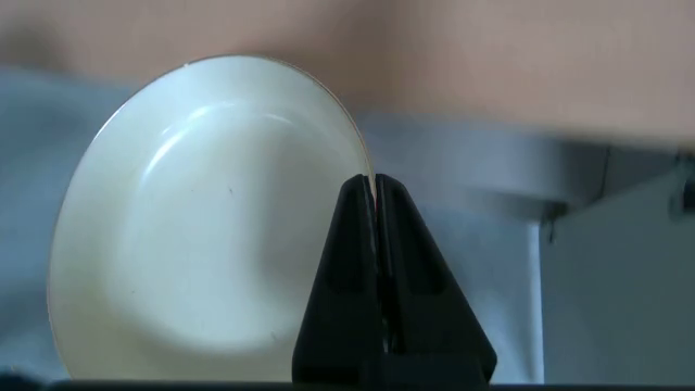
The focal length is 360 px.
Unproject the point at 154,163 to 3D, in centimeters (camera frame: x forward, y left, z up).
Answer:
(17.4, 9.4, 1.5)

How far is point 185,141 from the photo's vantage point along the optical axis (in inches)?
6.88

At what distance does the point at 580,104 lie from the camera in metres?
0.162

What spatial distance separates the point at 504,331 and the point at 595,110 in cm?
80.3

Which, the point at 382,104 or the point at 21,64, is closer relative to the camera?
the point at 382,104

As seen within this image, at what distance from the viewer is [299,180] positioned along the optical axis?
15.8 cm

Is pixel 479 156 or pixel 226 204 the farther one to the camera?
pixel 479 156

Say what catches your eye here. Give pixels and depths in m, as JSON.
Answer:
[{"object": "shallower bowl", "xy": [206, 217], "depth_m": 0.167}]

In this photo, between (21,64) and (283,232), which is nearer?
(283,232)

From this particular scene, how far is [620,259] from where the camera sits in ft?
1.084

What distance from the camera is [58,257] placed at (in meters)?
0.149

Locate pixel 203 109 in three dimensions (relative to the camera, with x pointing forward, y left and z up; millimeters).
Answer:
(172, 69, 41)

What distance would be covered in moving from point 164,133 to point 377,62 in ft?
0.384

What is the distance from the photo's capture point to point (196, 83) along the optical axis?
0.542ft

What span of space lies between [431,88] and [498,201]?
632 mm

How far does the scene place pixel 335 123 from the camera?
0.147m

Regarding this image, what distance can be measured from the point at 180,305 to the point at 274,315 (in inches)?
1.73

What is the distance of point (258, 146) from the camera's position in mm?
166
